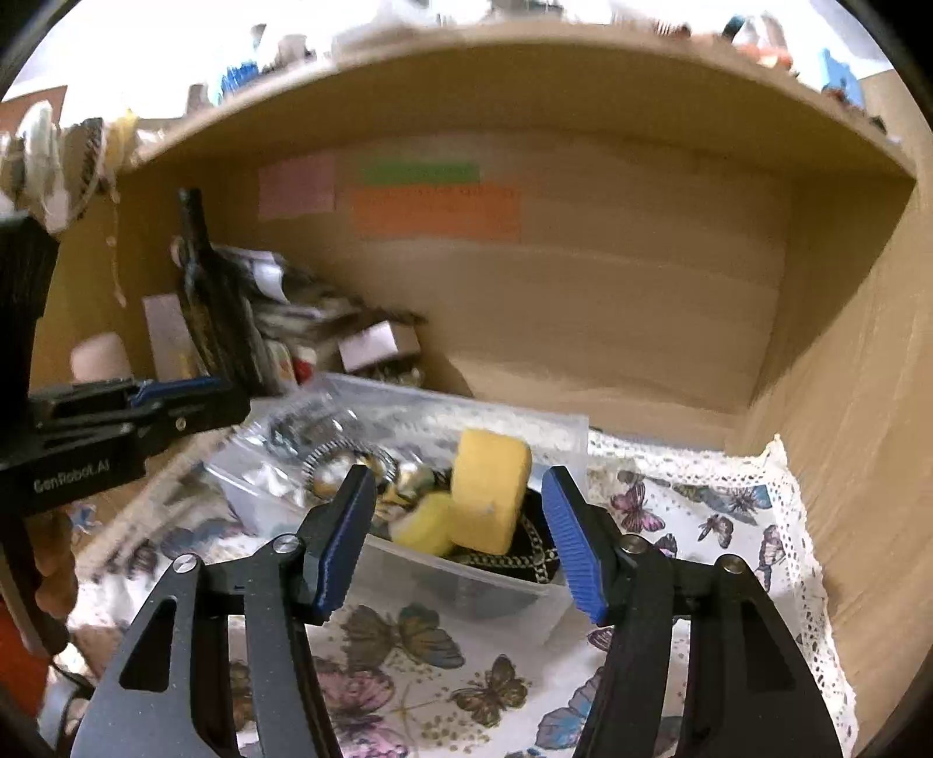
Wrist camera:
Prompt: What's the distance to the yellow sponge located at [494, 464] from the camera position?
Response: Approximately 18.8 centimetres.

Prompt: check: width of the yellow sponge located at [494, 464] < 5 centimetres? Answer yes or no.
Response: Yes.

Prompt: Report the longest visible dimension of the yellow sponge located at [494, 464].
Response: Approximately 6.4 centimetres.

